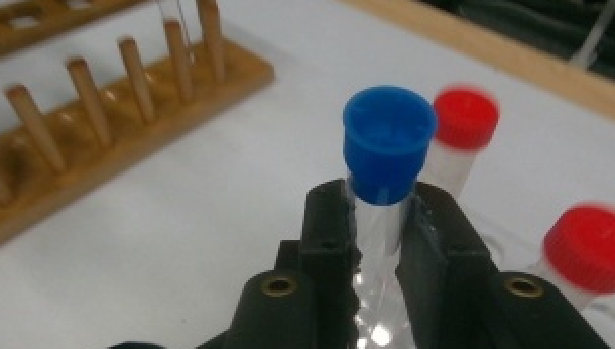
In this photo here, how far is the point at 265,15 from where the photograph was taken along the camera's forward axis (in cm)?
42.5

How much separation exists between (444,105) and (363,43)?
0.28 m

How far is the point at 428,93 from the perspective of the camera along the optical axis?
348 mm

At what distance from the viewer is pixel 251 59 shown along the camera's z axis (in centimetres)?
34.5

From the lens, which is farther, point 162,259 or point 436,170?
point 162,259

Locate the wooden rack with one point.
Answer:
[57,136]

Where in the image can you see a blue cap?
[390, 144]

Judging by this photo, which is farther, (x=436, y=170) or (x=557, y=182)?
(x=557, y=182)

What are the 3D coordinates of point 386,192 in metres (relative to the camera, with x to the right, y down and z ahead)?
(0.013, 0.003, 0.071)

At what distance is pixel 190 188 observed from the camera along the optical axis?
0.28 m

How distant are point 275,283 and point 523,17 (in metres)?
2.01

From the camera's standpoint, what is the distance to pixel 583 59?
148.6cm

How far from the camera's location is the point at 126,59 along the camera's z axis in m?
0.26

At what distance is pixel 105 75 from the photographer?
0.35 meters

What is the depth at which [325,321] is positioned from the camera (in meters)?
0.08

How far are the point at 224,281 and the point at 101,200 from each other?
0.313ft

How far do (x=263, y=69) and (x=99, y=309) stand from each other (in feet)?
0.66

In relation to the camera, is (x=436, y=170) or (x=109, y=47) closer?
(x=436, y=170)

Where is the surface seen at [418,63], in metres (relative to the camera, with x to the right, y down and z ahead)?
(0.096, -0.095, 0.378)
